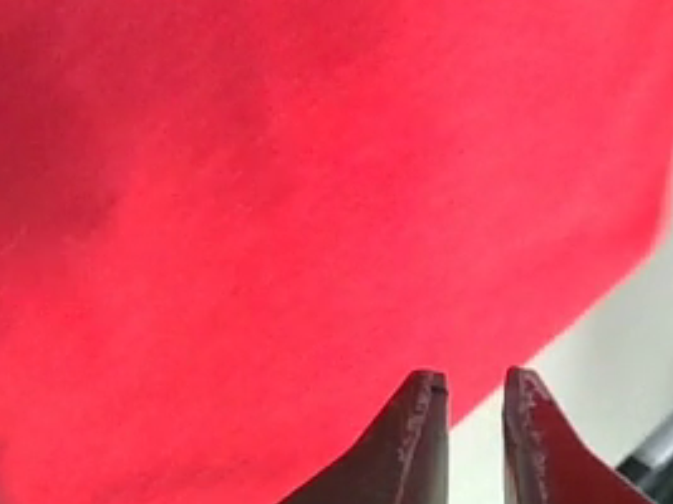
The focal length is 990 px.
Give me the range from the camera to the red cloth at (281, 39). (in centimeters) Roughly is fine.
17 cm
Distance of the spot at (555, 308) from the lens? (in centimeters) Roughly is fine.
29 cm
What's the range from the camera to the spot at (248, 427)? (in centimeters) Roughly is fine.
22 cm
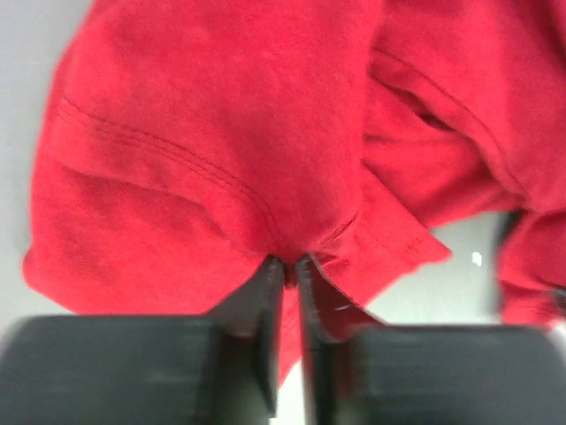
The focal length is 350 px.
Give me the range from the camera to the spot at (393, 251). (in centimeters) Roughly is fine.
16 cm
Distance of the spot at (518, 42) from the lens? (in centimeters) Roughly is fine.
13 cm
What's the range from the camera to the dark red t-shirt at (222, 133)? (in centimeters) Roughly is fine.
12 cm
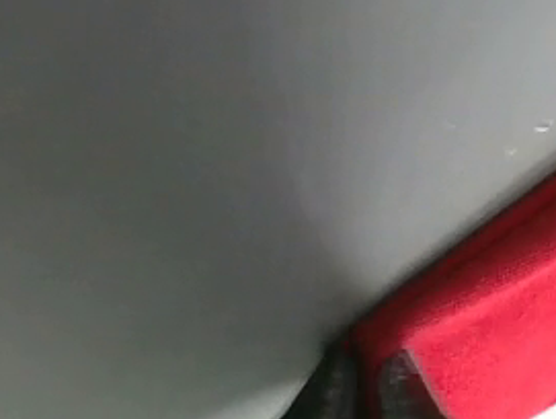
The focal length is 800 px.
Give me the range from the camera to the spot at (249, 383). (in centimeters) Roughly is fine.
13 cm
Distance of the spot at (189, 389) from the lens? (in centimeters) Roughly is fine.
12 cm
What's the range from the camera to the spot at (107, 286)? (in centimeters) Roughly is fine.
8 cm
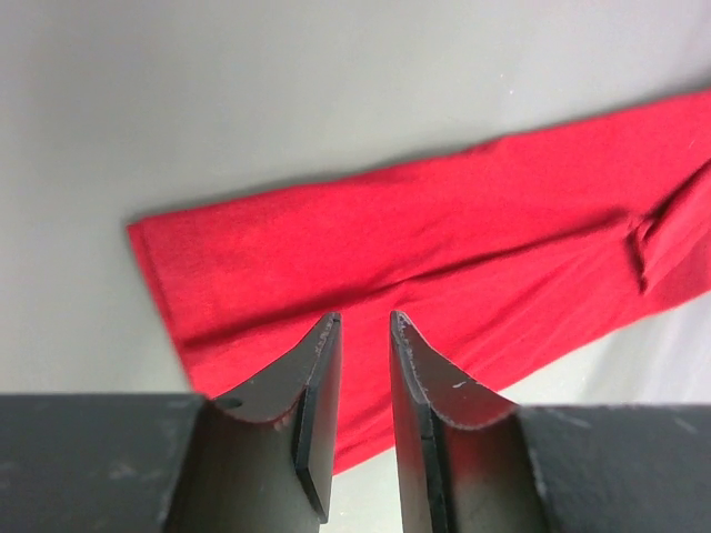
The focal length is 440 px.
Give me the range from the camera to the red cloth at (444, 244). (in centimeters) Roughly is fine.
30 cm
Distance of the spot at (210, 162) from the lens? (in centimeters) Roughly is fine.
22 cm
What's the range from the camera to the spot at (537, 161)? (in centimeters) Roughly is fine.
31 cm
